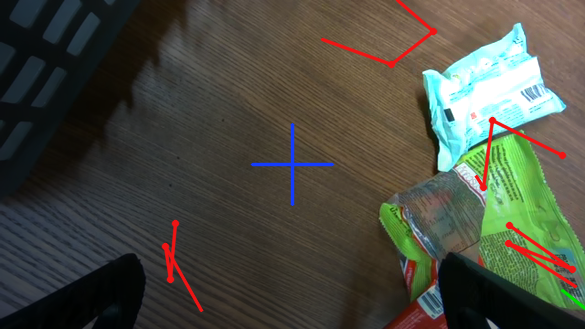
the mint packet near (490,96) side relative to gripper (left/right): right
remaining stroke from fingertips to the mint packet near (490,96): 6.3 inches
